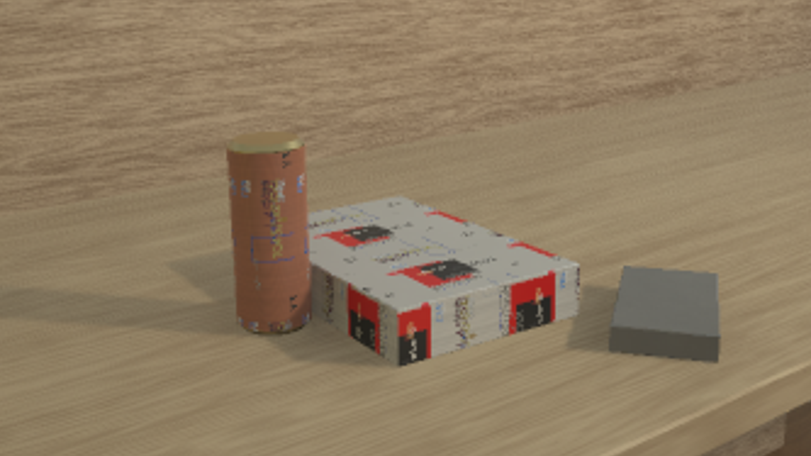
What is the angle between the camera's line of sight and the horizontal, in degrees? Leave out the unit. 17
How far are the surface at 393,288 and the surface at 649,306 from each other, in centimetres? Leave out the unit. 17.4
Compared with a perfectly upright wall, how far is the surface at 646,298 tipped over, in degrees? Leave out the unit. 90
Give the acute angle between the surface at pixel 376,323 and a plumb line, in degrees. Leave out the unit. 0
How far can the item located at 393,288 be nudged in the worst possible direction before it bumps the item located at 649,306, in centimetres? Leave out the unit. 2.6
